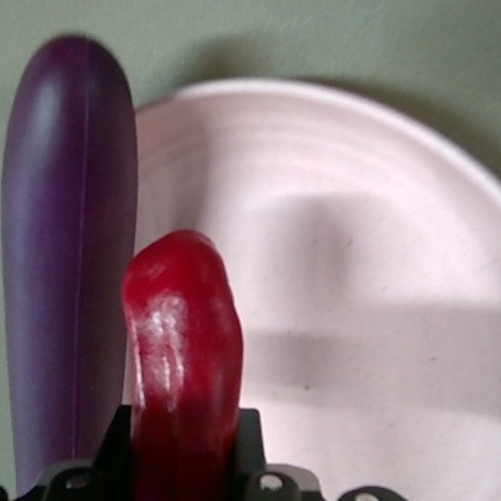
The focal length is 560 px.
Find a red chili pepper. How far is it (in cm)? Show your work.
Location: (179, 346)
Endpoints: (131, 410), (238, 410)
Span in pixels = 238 - 131 = 107 px
True span: about 2.5 cm
Depth = focal length * true span / span in pixels = 560 * 2.5 / 107 = 13.1 cm
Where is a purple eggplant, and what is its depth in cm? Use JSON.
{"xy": [66, 257], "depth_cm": 15.3}
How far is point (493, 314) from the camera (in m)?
0.165
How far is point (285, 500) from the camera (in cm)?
11.2
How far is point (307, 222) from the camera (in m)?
0.184
